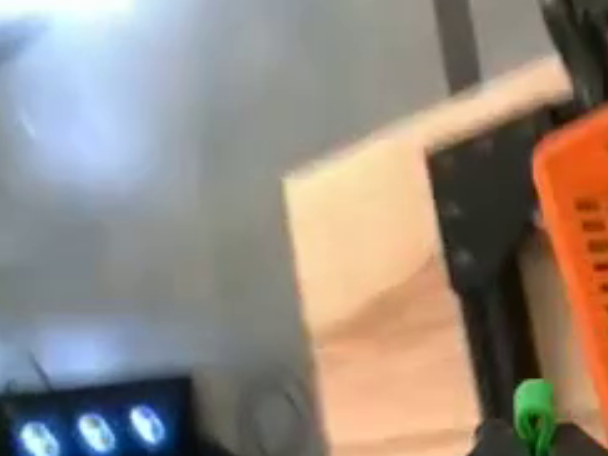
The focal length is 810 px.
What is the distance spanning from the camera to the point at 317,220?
426mm

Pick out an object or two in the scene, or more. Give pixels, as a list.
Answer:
- green rubber band [532, 409]

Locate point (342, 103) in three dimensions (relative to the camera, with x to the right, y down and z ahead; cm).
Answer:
(7.8, -23.2, 156.6)

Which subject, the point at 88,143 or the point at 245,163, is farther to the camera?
the point at 88,143

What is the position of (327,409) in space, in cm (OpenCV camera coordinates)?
(1.3, 9.4, 41.9)

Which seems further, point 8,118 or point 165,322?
point 8,118

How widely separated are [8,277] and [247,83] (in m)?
1.276

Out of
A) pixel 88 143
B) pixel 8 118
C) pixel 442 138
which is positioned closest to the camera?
pixel 442 138

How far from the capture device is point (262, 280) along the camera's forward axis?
1.740 m

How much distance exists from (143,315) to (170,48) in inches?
25.24

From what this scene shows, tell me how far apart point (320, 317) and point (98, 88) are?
1969mm

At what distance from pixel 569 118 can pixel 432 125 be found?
0.271ft

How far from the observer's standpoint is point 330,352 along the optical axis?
41.8cm

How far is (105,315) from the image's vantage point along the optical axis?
7.324 ft

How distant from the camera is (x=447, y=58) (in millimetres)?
1375

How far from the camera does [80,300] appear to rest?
2339mm

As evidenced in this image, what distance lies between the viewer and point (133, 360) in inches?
83.90

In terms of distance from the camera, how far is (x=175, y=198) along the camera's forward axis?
6.549 ft
